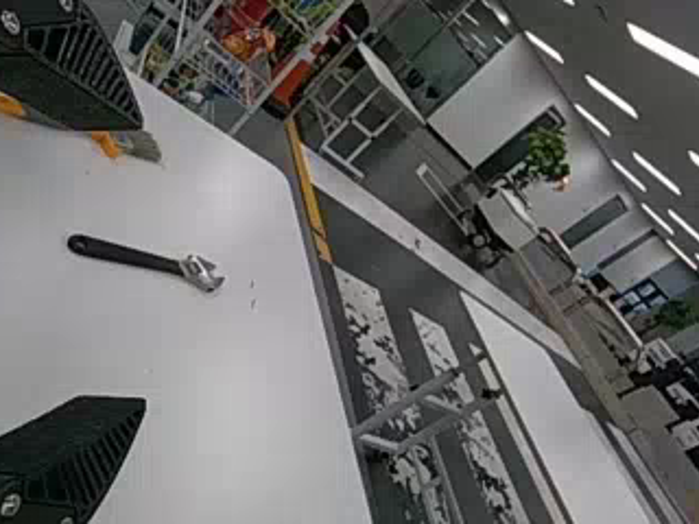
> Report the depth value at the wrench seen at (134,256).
around 51.5 centimeters
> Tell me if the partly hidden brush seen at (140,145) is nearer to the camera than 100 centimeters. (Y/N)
Y
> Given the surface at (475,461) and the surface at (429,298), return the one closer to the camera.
the surface at (475,461)
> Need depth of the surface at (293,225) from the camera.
around 88.5 centimeters
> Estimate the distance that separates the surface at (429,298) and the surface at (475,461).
around 131.2 centimeters
